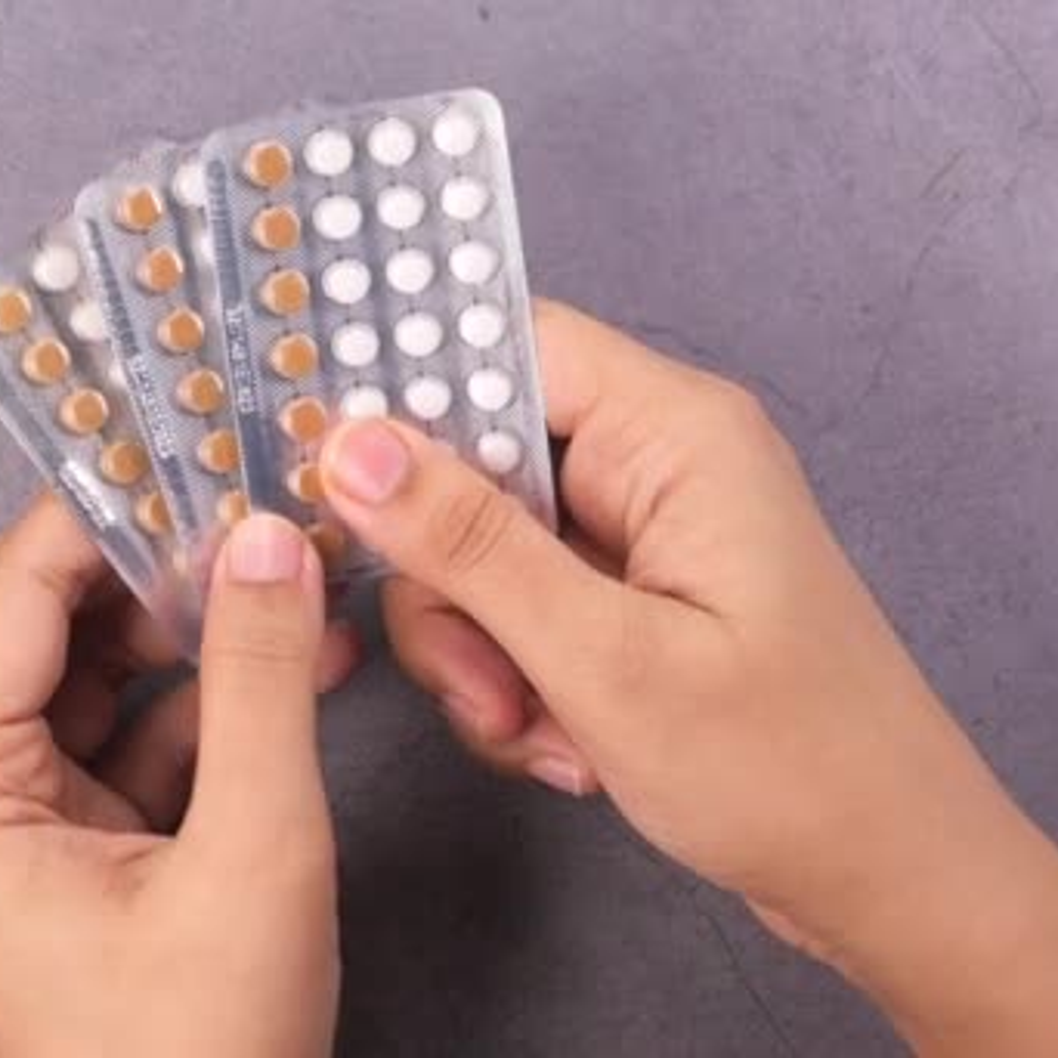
1. Any idea how far the blister pack near (372,295) is from pixel (917,784)?
0.133 m.
2. How far does the blister pack near (372,295) lie from the point of view of this shot?
0.485 m.
3. Depth check: which is nearer the camera, pixel (372,29) or pixel (917,784)?
Pixel (917,784).
4. What's the depth of pixel (740,573) in this frame?
0.450 m.
